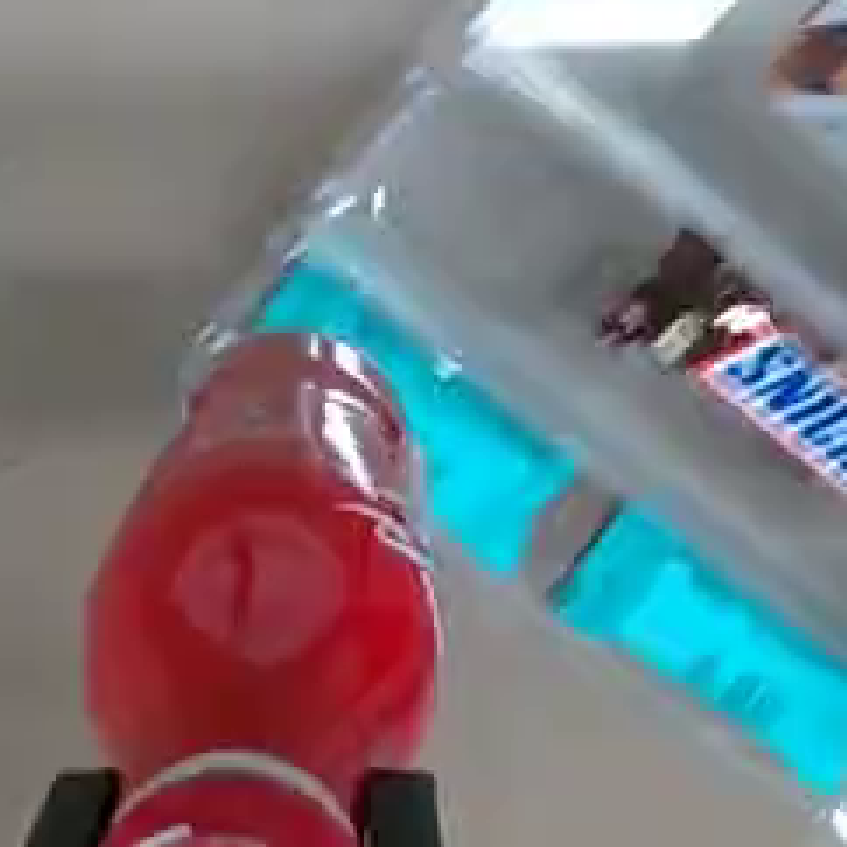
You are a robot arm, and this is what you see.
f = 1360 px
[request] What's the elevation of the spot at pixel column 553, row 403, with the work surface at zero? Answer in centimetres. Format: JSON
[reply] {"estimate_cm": 1.6}
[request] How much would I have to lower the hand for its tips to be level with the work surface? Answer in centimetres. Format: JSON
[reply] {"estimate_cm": 33.6}
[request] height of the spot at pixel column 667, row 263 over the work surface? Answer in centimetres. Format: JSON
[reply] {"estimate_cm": 9.3}
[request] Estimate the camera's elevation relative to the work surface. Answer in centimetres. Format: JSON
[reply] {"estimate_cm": 47.4}
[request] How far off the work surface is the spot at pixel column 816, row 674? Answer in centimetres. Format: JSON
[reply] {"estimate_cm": 4.1}
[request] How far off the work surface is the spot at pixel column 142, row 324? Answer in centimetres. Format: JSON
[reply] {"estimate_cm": 0.0}
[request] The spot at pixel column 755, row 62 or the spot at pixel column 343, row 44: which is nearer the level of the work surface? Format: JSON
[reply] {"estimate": "spot at pixel column 343, row 44"}
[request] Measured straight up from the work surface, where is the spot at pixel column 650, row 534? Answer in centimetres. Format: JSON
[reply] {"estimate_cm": 2.9}
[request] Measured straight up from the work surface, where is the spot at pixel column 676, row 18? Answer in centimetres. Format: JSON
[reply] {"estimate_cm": 15.8}
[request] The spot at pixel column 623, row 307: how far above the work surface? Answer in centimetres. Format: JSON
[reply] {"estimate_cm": 8.9}
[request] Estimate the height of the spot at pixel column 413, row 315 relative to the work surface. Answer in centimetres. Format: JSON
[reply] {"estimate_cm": 2.2}
